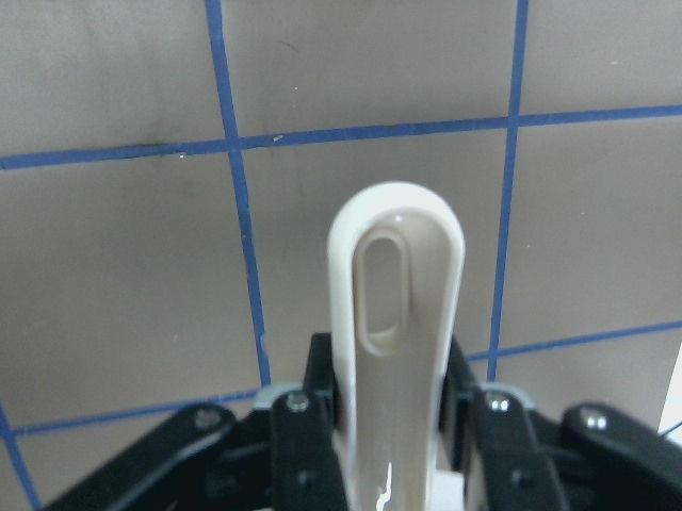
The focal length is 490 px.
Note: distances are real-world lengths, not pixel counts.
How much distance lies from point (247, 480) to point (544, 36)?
416mm

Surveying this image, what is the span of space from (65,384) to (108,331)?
0.066 meters

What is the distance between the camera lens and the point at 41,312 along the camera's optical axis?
0.402m

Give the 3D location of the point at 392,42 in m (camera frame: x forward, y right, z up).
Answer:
(0.380, 0.036, 0.164)

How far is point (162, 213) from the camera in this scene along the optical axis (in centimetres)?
39.2

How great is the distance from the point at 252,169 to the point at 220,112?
0.049 m

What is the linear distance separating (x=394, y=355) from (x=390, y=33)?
305 mm

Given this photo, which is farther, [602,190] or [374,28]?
[602,190]

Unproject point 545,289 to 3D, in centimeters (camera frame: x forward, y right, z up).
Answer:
(47.9, 19.4, -3.4)

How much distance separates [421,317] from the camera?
0.471ft

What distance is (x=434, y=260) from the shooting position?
0.134m

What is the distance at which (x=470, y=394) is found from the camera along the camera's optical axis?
0.122 metres

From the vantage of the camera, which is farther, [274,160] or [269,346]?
[269,346]

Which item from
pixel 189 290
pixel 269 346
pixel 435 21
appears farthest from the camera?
pixel 269 346

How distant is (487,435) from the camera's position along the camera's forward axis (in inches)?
3.86

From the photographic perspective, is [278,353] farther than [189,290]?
Yes

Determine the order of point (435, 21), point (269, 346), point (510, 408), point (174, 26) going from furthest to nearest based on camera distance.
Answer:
point (269, 346) → point (435, 21) → point (174, 26) → point (510, 408)

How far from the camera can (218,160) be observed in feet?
1.272

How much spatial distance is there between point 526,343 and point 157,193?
1.244ft

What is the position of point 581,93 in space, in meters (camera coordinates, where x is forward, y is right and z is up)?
(0.423, 0.203, 0.139)

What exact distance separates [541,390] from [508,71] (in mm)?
333

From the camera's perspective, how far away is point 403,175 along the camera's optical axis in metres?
0.415

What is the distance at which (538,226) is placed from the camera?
45.5cm
